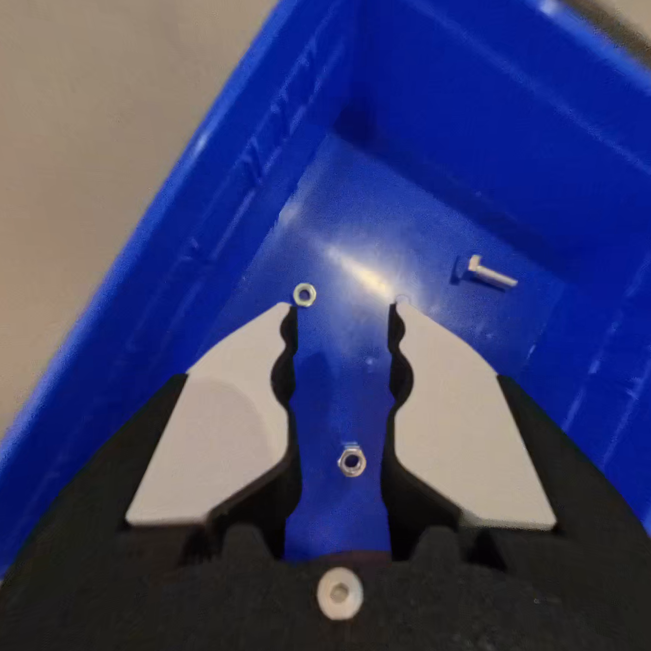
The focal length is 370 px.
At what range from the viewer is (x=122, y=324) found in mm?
136

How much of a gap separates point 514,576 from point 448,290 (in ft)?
0.65

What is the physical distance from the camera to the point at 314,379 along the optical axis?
0.737 ft

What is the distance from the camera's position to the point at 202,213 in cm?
14.6

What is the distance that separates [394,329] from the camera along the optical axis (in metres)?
0.12

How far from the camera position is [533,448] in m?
0.07

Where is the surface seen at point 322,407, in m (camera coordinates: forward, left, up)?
(0.224, 0.001, -0.050)

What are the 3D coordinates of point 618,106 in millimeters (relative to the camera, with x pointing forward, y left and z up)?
(152, -123, 91)

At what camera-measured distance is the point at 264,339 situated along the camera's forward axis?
0.11 metres

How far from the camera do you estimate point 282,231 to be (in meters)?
0.23

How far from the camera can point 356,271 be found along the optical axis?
22.9cm

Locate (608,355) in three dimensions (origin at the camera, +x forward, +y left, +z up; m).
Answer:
(0.183, -0.146, -0.016)

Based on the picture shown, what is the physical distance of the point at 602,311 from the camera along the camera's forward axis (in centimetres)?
20.0
